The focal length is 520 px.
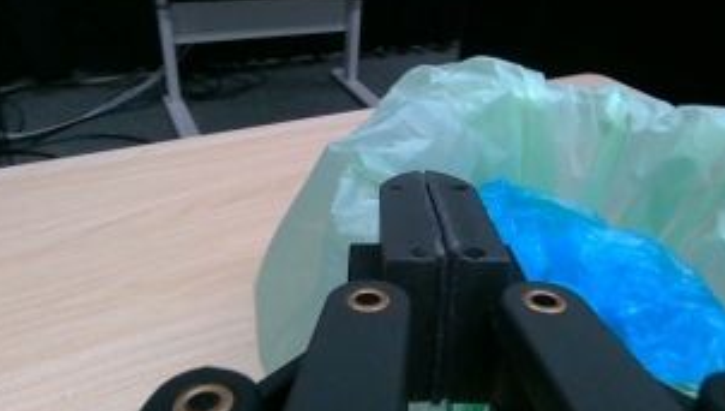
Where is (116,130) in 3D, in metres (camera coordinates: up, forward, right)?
(0.266, 1.855, -0.871)

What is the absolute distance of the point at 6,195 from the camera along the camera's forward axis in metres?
0.405

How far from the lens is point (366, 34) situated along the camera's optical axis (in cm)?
251.3

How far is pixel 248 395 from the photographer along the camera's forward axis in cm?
5.8

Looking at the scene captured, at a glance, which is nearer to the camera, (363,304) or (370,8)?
(363,304)

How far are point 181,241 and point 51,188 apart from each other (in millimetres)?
130

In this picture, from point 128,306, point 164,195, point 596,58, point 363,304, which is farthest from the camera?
point 596,58

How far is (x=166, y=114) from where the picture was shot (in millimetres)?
1978

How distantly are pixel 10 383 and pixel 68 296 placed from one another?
2.38 inches

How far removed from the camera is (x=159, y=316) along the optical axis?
31.8cm

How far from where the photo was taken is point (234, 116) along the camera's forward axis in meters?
1.992

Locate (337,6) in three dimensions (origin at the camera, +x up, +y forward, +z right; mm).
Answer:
(796, 2044, -100)

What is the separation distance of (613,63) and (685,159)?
4.580 feet

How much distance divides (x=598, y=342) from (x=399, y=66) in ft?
8.377

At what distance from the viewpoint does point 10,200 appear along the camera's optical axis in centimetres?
40.0

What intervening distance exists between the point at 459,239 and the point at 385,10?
8.466 ft

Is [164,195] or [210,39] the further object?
[210,39]

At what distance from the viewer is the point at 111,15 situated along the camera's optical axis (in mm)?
2059

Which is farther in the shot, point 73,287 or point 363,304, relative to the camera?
point 73,287

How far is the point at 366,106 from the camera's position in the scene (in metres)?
2.117

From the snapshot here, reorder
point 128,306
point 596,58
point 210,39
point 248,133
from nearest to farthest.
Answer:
1. point 128,306
2. point 248,133
3. point 596,58
4. point 210,39

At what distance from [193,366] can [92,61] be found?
220.0 cm

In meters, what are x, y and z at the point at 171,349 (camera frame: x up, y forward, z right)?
(-0.081, 0.299, -0.107)
